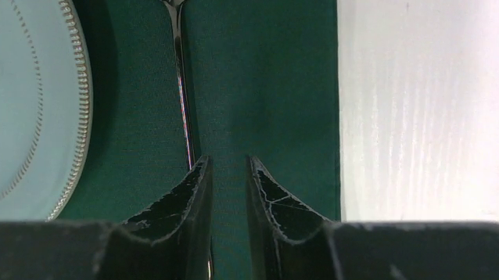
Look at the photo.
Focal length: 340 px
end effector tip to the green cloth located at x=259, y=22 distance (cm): 6.8
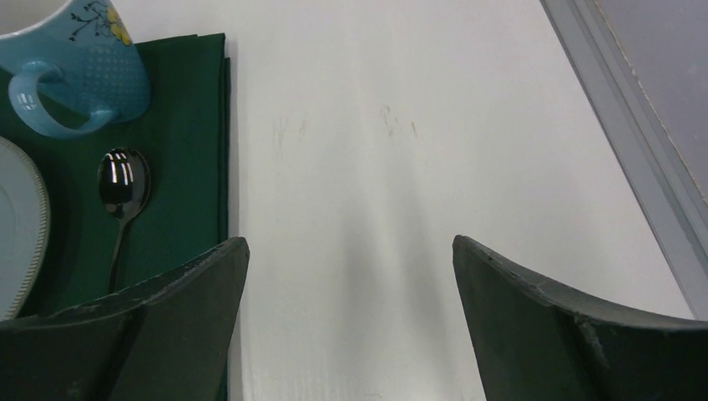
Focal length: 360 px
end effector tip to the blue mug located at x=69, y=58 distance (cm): 21.9
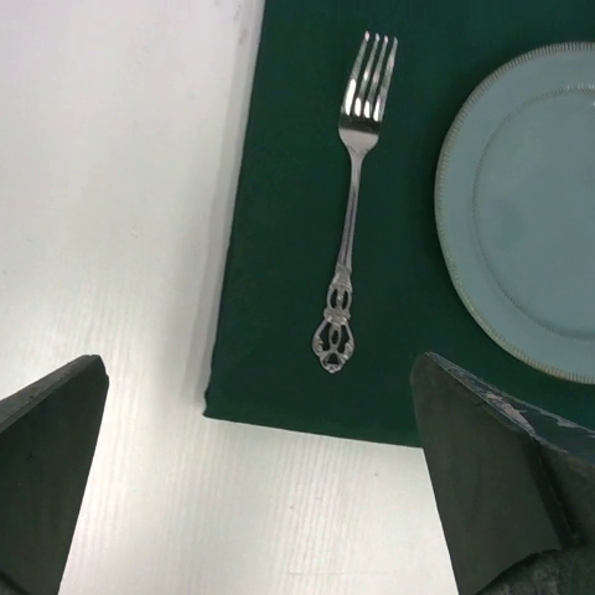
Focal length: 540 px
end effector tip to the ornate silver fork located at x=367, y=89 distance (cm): 24.1
